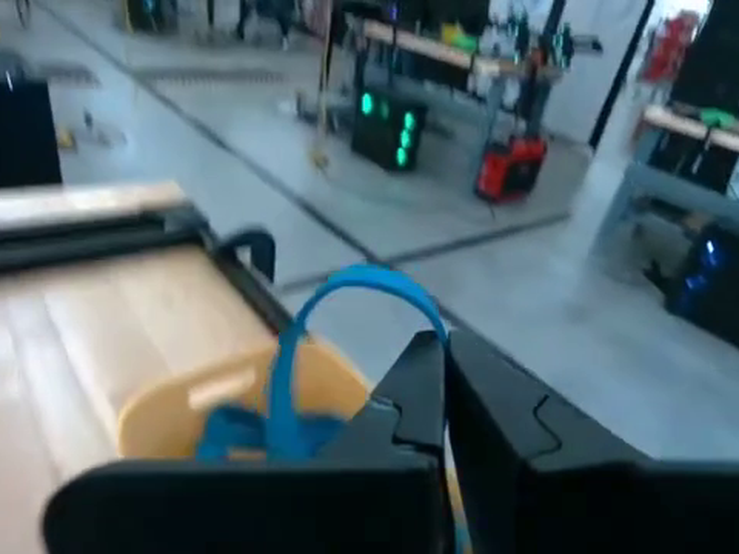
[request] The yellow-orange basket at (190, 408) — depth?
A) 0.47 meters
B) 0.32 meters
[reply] B
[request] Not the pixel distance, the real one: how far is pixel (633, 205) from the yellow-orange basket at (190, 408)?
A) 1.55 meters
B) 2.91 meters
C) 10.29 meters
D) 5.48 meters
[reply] B
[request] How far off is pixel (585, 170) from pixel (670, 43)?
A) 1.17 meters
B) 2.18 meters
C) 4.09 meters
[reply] A
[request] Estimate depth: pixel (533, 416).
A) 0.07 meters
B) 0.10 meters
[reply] A
